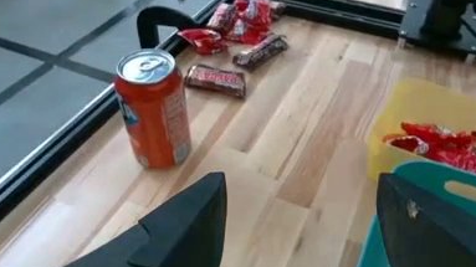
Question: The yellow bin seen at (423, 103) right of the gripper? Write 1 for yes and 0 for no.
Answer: 1

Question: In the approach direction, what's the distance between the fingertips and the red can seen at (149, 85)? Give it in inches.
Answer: 10.3

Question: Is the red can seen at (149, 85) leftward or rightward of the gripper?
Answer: left

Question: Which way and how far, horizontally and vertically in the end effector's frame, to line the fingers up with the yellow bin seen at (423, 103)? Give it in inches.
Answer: right: 6.7; down: 3.3

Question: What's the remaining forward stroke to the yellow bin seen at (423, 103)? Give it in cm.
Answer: 36.0

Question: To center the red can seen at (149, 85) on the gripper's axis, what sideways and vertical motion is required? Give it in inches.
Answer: left: 4.8; down: 1.5

